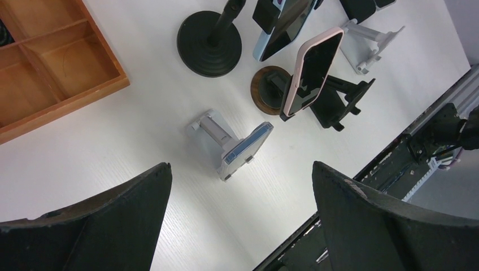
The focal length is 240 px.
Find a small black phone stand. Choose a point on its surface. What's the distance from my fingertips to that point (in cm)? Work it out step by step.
Where the fingertips would meet: pixel (240, 166), depth ≈ 14.9 cm
Small black phone stand: pixel (208, 39), depth ≈ 39.9 cm
Ahead = object depth − fingertip depth = 39.9 − 14.9 = 25.0 cm
Right of the fingertips ≈ -5.5 cm
Down from the fingertips ≈ -17.8 cm
Distance = √(ahead² + right² + down²) = √(25.0² + (-5.5)² + (-17.8)²) = 31.2 cm
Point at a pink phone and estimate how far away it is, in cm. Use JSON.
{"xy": [318, 50], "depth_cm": 31.3}
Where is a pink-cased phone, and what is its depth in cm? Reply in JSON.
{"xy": [326, 35], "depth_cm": 30.5}
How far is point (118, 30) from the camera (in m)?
0.374
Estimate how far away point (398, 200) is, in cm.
8.5
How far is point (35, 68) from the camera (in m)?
0.299
